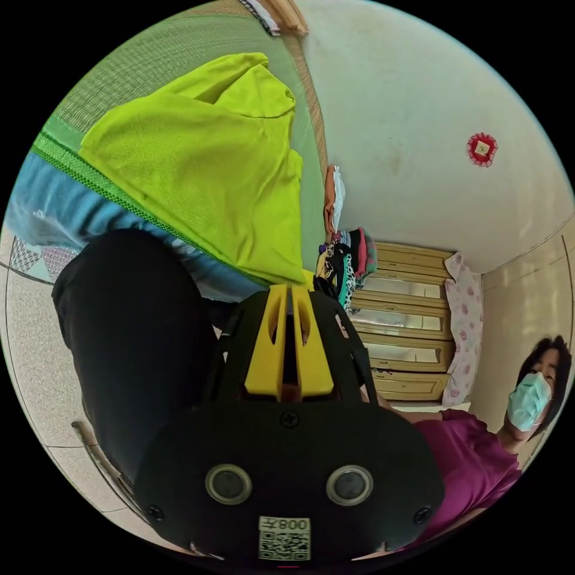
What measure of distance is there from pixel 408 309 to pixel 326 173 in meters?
1.708

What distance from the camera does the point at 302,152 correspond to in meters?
0.465

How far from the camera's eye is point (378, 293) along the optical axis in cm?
184.6

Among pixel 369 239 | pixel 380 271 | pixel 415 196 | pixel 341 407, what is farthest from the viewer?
pixel 380 271

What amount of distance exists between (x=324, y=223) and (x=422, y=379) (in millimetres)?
2037

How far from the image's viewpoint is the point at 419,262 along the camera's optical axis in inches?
67.54

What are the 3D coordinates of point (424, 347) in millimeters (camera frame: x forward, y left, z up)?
(1550, -1610, -653)

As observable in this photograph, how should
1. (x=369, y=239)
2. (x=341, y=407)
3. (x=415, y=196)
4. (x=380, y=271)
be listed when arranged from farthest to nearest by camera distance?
(x=380, y=271), (x=369, y=239), (x=415, y=196), (x=341, y=407)

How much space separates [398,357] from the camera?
1.635m

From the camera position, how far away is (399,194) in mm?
1139

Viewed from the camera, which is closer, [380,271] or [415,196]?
[415,196]

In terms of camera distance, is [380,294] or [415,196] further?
[380,294]

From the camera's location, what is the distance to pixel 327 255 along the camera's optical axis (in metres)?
1.012

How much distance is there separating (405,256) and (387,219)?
1.930ft

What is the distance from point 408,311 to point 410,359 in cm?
57.5

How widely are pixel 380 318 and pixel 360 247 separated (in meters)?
0.893

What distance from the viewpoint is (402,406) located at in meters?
1.402

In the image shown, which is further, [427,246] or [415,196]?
[427,246]

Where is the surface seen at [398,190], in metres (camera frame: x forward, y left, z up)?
(1.097, -0.928, 0.874)

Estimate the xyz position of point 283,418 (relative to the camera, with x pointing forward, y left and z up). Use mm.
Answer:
(48, 2, -43)

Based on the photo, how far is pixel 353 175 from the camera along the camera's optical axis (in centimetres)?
110.8

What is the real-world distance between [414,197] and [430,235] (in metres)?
0.702

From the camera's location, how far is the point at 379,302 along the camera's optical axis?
5.988ft
